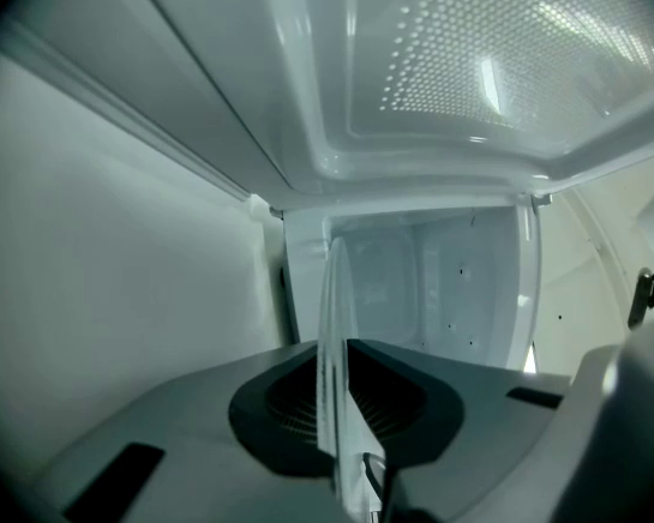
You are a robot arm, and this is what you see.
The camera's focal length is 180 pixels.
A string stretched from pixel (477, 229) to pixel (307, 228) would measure twenty centimetres.
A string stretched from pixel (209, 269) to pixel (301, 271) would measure six centimetres.
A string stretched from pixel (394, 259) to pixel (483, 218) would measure nineteen centimetres.
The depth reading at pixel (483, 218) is sixteen centimetres.
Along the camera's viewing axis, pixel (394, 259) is thirty-three centimetres out.
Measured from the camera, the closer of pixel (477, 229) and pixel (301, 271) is pixel (301, 271).
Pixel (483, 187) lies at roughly nine centimetres from the camera.
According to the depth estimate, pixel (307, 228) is thirteen centimetres from the camera.
